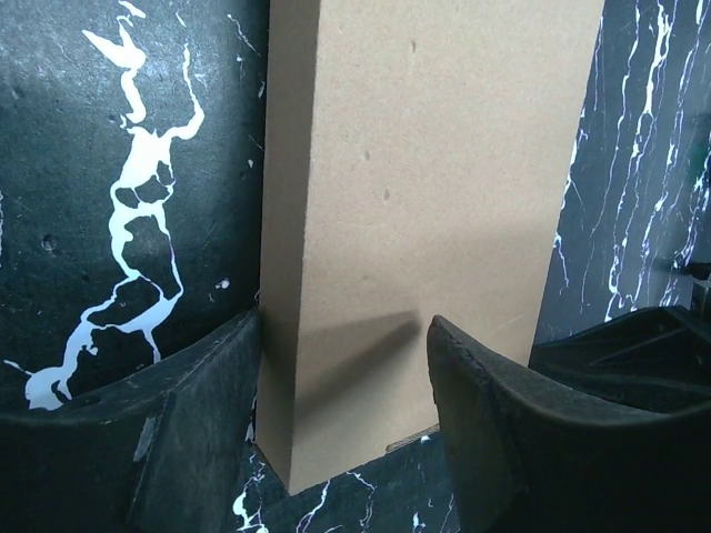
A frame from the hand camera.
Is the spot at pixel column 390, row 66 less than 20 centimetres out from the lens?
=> Yes.
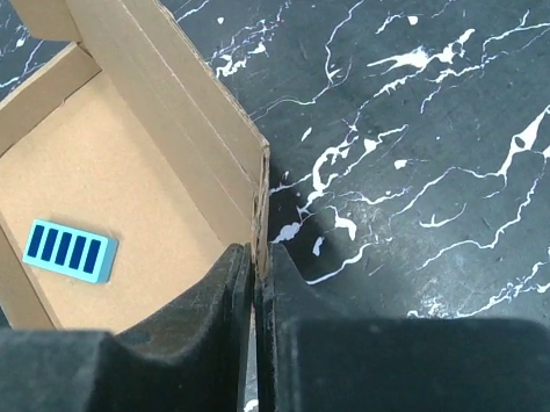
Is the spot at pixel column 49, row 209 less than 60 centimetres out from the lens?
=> Yes.
